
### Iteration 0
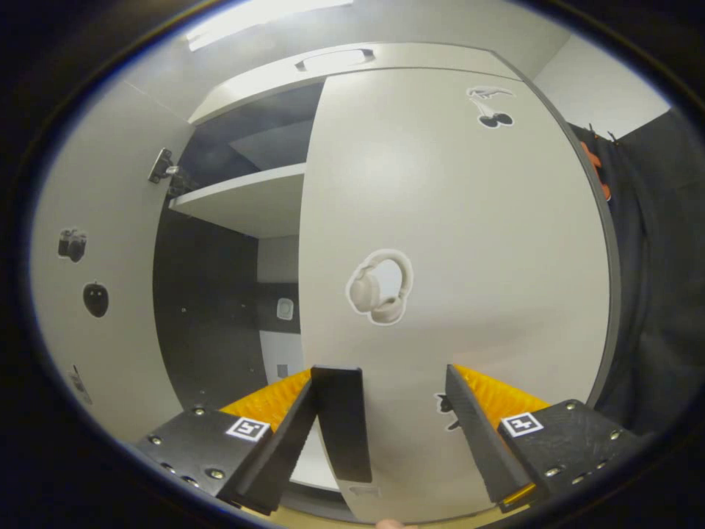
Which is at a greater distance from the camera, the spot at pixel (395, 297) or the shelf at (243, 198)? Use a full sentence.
Looking at the spot at pixel (395, 297) and the shelf at (243, 198), the one further back is the shelf at (243, 198).
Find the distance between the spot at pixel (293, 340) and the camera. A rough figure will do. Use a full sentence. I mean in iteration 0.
The spot at pixel (293, 340) is at a depth of 449 millimeters.

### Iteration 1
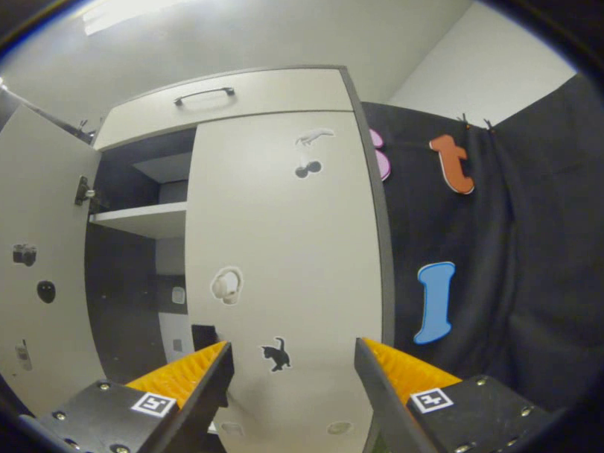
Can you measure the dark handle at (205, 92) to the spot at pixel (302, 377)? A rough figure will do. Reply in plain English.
Straight-line distance, the dark handle at (205, 92) to the spot at pixel (302, 377): 538 millimeters.
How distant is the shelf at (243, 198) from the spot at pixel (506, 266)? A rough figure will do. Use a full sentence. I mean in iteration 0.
The Euclidean distance from the spot at pixel (506, 266) to the shelf at (243, 198) measures 290 millimeters.
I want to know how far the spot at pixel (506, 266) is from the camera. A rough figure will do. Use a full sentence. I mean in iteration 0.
The spot at pixel (506, 266) sits 130 millimeters from the camera.
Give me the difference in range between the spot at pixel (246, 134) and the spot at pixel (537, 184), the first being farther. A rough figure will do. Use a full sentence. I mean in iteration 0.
The offset in depth of the spot at pixel (246, 134) relative to the spot at pixel (537, 184) is 182 millimeters.
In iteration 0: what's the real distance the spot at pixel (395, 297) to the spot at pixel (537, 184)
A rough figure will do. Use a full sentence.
The vector from the spot at pixel (395, 297) to the spot at pixel (537, 184) has a length of 150 millimeters.
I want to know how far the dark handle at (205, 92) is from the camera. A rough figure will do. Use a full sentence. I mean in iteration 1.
The dark handle at (205, 92) has a depth from the camera of 345 millimeters.
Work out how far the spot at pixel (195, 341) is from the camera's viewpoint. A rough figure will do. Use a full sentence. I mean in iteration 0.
From where the picture was taken, the spot at pixel (195, 341) is about 287 millimeters away.
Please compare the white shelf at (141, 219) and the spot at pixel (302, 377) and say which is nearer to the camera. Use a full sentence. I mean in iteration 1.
Checking the white shelf at (141, 219) against the spot at pixel (302, 377), the one with less depth is the spot at pixel (302, 377).
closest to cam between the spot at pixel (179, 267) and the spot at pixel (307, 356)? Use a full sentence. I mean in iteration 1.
Between the spot at pixel (179, 267) and the spot at pixel (307, 356), the lens is nearest to the spot at pixel (307, 356).
